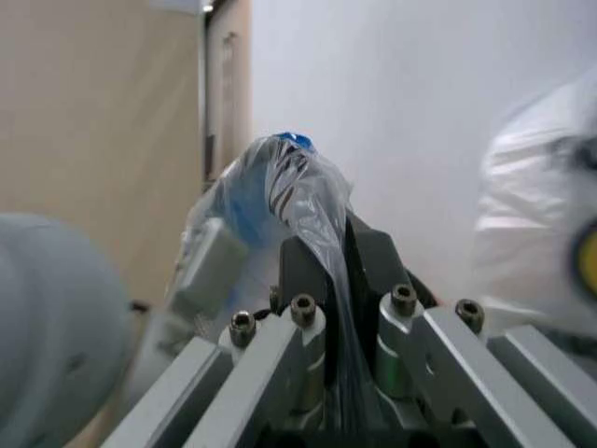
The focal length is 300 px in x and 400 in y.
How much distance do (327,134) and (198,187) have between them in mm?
1469

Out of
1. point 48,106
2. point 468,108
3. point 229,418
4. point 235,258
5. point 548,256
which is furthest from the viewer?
point 48,106

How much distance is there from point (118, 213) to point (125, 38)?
0.725m

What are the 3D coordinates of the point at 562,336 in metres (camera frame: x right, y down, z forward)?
(0.281, 0.086, 0.318)

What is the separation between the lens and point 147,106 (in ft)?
5.703

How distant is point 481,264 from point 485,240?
0.023 m

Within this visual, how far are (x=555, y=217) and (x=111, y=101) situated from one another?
1914mm

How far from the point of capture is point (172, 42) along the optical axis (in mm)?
1785

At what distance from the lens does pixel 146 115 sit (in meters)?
1.738

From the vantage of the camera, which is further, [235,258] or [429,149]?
[429,149]

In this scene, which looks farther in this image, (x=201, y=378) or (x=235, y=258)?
(x=235, y=258)

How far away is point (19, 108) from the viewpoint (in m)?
1.443

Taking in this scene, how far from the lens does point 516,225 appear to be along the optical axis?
34.8cm

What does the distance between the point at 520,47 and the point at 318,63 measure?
37.6 centimetres

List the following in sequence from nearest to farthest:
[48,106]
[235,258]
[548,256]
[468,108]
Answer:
[235,258] < [548,256] < [468,108] < [48,106]

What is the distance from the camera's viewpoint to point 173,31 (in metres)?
1.780

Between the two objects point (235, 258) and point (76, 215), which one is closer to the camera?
point (235, 258)

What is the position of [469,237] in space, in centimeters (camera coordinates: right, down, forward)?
(24.1, 1.0, 41.9)

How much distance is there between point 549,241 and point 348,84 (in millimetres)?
386

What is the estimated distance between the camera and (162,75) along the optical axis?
1768mm

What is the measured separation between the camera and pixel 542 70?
35.4 centimetres

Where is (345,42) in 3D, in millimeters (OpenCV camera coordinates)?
(96, -272, 591)

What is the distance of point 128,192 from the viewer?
1.719 meters
